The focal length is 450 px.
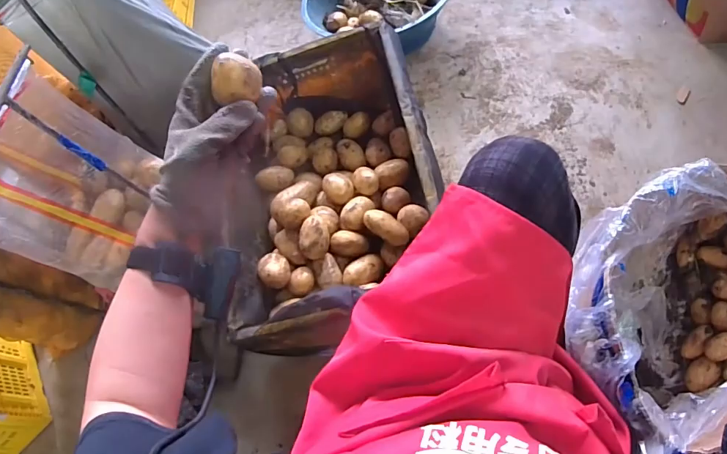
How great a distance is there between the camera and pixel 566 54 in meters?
1.038

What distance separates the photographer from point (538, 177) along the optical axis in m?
0.453

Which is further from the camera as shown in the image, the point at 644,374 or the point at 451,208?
the point at 644,374

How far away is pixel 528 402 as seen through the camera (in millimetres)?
410

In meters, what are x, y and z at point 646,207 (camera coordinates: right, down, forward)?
(0.433, -0.035, 0.592)

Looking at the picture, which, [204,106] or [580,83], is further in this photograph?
[580,83]

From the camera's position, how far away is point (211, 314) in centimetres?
40.3

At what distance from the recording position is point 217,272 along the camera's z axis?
41.1cm

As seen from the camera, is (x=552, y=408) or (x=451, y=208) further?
(x=451, y=208)

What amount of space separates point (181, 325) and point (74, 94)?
3.068ft

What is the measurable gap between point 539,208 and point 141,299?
1.319ft

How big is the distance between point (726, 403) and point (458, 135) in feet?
2.614

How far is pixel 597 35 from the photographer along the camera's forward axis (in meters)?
1.033

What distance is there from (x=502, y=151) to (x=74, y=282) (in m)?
1.124

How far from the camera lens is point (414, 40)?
1.043m

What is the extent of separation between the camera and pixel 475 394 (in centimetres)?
40.5

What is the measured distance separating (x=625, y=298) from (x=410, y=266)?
470 mm

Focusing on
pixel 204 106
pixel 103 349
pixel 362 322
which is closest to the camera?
pixel 103 349

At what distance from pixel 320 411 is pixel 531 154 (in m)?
0.377

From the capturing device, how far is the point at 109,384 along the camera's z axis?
33.0 cm

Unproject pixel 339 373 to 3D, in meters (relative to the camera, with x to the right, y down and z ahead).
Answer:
(-0.028, 0.168, 0.499)

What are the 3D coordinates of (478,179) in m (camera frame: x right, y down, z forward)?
(0.124, -0.052, 0.478)

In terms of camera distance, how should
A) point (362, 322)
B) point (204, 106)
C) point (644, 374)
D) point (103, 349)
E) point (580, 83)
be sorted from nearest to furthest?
1. point (103, 349)
2. point (204, 106)
3. point (362, 322)
4. point (644, 374)
5. point (580, 83)
